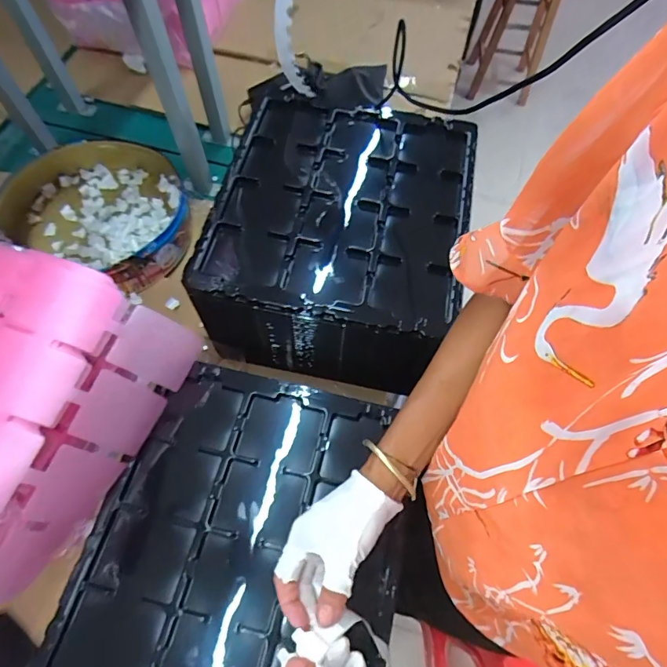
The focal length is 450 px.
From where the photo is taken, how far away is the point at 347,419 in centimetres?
55.4

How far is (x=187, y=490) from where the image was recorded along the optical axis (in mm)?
520

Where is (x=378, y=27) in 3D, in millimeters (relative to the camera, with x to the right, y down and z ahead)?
(108, -729, 1076)

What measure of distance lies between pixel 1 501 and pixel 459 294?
512 millimetres

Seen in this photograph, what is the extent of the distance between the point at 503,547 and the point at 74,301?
458mm

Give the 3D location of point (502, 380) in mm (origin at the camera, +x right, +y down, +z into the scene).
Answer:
(117, 33, 307)

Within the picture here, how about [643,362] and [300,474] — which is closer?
[643,362]

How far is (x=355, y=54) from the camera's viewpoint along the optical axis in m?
1.059

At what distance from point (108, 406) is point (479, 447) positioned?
0.373 meters

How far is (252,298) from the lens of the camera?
53.0 centimetres

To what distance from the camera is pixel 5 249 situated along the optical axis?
1.616 ft

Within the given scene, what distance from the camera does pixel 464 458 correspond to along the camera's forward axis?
35.2 cm

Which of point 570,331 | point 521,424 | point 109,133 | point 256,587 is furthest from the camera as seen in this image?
point 109,133

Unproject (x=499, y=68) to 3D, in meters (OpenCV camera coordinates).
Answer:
(0.750, -1.194, 2.022)

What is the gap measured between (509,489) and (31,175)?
0.886 metres

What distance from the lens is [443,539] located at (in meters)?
0.424

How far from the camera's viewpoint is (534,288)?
0.310 m

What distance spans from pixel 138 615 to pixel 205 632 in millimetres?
72

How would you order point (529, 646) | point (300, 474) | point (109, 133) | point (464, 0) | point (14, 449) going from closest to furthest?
point (529, 646) < point (14, 449) < point (300, 474) < point (109, 133) < point (464, 0)

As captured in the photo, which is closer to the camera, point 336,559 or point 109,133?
point 336,559

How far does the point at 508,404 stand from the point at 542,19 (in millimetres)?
2142

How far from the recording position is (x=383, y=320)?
1.733 feet

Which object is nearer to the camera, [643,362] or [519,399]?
[643,362]
